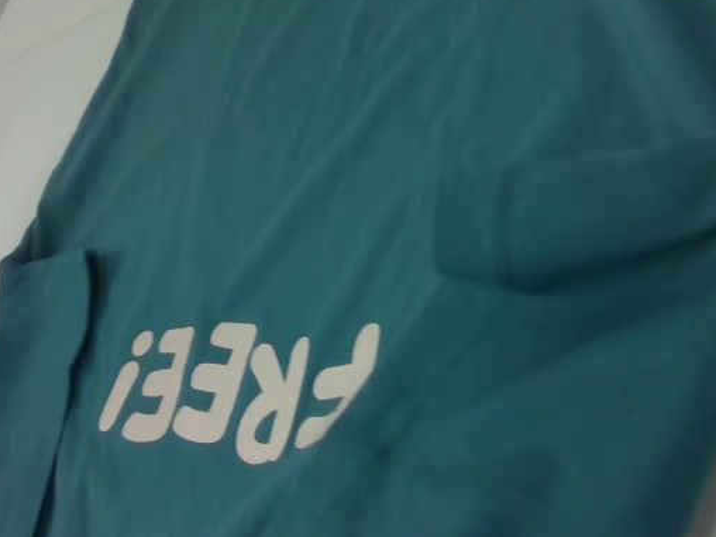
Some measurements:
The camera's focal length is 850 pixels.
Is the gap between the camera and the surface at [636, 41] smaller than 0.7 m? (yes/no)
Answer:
Yes.
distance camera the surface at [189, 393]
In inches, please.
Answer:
14.6 in.
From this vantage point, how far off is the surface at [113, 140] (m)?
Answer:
0.551 m.
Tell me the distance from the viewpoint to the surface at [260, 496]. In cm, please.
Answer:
30.4 cm.
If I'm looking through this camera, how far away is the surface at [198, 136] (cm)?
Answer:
48.0 cm.
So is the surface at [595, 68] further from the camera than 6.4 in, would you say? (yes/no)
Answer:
Yes.
